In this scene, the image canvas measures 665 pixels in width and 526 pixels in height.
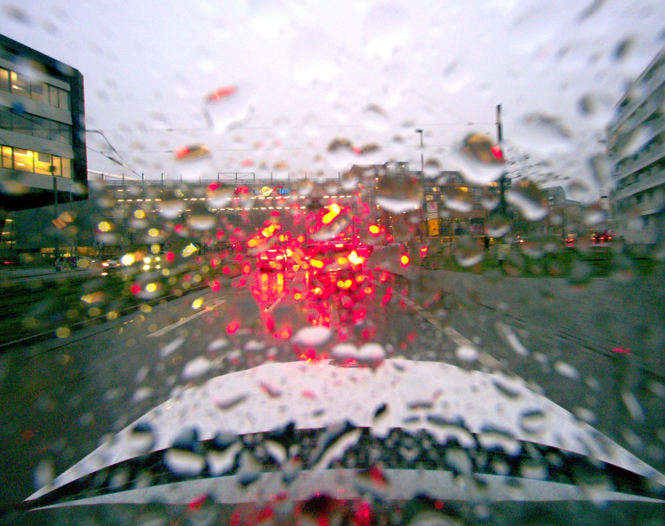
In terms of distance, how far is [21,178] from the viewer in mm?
30413

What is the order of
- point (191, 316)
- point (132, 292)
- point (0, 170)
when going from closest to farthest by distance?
1. point (191, 316)
2. point (132, 292)
3. point (0, 170)

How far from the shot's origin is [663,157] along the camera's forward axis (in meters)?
30.0

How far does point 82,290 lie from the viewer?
13.3 m

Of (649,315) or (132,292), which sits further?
(132,292)

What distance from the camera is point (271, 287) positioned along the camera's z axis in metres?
22.8

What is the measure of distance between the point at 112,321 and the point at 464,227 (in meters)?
15.6

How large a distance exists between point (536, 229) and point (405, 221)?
6485 millimetres

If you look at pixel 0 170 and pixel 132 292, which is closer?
pixel 132 292

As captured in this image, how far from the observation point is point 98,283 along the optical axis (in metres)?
16.2

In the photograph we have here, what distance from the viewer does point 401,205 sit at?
16.9 m

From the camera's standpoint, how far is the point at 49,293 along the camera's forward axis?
1246cm

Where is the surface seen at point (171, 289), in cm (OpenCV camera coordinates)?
(-608, 95, 1176)

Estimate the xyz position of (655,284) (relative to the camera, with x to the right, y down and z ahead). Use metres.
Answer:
(8.96, 0.60, 7.80)

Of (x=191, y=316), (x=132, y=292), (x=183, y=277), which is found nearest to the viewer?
(x=191, y=316)

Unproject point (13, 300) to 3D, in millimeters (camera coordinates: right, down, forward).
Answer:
(-10925, 1231, 10976)

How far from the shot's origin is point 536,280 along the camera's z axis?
33.4ft

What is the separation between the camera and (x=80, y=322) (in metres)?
6.65

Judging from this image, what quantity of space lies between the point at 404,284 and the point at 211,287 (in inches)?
396

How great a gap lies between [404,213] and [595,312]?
12.0 m

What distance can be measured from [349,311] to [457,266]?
9.89 meters

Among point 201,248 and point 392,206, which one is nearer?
point 392,206

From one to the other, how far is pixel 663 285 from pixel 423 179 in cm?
1082
